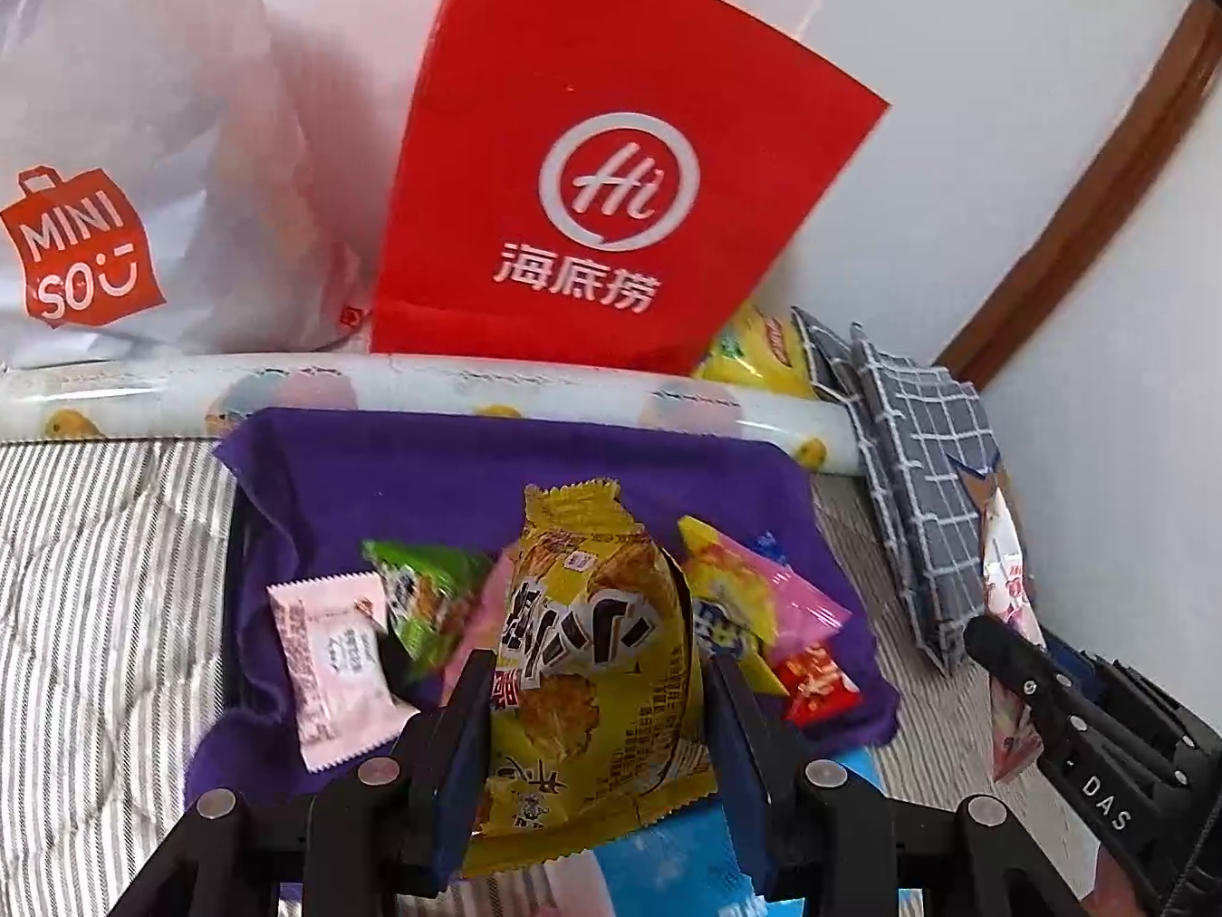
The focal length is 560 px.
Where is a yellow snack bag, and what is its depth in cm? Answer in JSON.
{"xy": [760, 351], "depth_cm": 43.6}
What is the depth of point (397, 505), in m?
0.28
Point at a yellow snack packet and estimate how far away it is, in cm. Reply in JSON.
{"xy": [599, 748], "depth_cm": 9.8}
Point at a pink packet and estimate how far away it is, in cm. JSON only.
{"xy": [347, 710], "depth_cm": 19.7}
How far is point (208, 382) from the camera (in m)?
0.22
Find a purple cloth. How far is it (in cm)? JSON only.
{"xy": [327, 482], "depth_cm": 26.1}
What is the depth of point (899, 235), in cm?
45.6
